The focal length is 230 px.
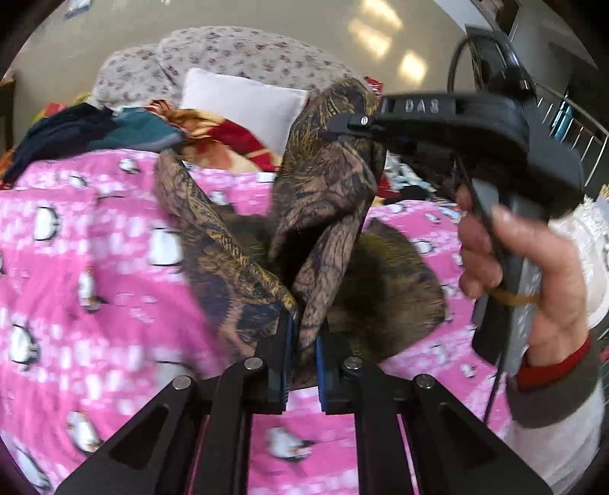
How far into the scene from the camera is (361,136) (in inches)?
5.76

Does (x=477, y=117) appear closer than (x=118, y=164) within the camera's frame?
Yes

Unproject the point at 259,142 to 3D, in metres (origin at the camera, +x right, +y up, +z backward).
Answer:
(-0.115, 0.297, -0.557)

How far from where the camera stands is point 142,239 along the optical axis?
7.83 inches

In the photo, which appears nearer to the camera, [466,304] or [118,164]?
[118,164]

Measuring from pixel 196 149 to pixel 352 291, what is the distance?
53.9 cm

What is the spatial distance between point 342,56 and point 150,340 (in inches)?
51.26

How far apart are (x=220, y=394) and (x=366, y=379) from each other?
0.154ft

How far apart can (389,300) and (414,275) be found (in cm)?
6.7

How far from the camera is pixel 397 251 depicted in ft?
1.09

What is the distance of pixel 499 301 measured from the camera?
0.323 feet

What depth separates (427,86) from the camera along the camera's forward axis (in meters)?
1.04

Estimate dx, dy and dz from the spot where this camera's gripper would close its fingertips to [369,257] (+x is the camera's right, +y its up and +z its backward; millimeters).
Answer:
(87, 32, -166)

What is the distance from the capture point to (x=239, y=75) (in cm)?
59.1

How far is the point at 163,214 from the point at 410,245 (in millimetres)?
351

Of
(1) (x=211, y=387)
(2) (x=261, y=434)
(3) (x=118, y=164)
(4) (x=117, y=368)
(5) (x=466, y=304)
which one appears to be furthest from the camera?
(5) (x=466, y=304)

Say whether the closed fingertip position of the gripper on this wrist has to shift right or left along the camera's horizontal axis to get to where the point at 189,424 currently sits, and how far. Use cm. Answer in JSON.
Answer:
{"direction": "left", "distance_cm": 3.3}

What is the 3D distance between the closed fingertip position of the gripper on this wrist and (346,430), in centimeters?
16.3

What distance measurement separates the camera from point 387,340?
0.27m

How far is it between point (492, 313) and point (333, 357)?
0.10m

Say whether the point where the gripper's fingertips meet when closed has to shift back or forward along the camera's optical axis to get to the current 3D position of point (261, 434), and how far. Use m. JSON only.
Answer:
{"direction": "forward", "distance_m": 0.031}

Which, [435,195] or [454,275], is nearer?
[454,275]

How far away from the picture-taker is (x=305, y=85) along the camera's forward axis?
0.68 metres

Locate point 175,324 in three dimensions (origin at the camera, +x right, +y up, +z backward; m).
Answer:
(-0.118, -0.063, -0.186)

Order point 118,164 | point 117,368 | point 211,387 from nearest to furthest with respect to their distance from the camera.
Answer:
point 211,387
point 117,368
point 118,164

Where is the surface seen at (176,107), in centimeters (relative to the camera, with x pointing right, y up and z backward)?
(-39.3, 46.1, -53.9)

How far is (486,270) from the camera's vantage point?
104 mm
